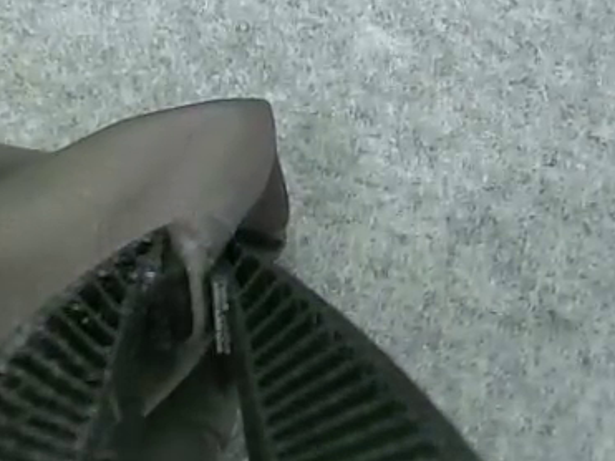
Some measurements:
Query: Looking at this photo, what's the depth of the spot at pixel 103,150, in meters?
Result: about 0.170 m
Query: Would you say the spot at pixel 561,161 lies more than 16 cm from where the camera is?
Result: yep
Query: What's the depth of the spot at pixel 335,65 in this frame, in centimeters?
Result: about 20.5 cm
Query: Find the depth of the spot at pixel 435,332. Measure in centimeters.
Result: about 19.9 cm
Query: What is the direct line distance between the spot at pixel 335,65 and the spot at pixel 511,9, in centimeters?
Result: about 5.9 cm
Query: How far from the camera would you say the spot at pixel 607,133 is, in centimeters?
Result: about 22.7 cm
